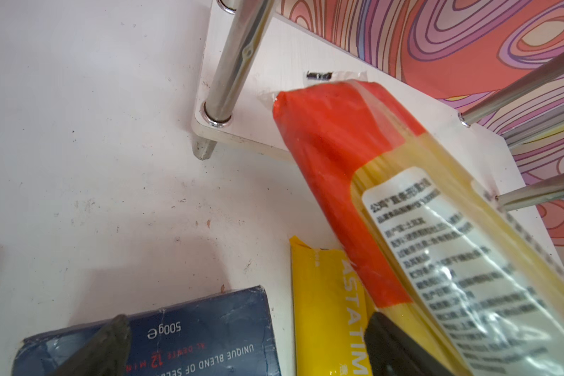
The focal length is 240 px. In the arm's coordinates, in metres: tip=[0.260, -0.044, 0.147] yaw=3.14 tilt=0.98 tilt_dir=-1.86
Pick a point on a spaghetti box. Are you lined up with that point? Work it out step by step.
Spaghetti box: pixel (202, 356)
Spot straight below the gripper: (202, 327)
Error right in the image ≈ 0.001 m
Error up in the image ≈ -0.015 m
Image right, in the arm's axes = (cos(yaw), sin(yaw)) = (cos(3.14), sin(3.14)) = (-1.000, 0.002)
Image up, in the arm's axes = (-sin(yaw), cos(yaw)) = (-0.002, -1.000)
Move = error right × image right + error up × image up = 0.001 × (-1.000, 0.002) + (-0.015) × (-0.002, -1.000) = (-0.001, 0.015) m
Target = tip + move = (0.260, -0.044) + (-0.001, 0.015) = (0.259, -0.029) m
Distance to move = √((-0.001)² + 0.015²) = 0.015 m
Lined up (within 0.02 m)? 0.015 < 0.02, so yes
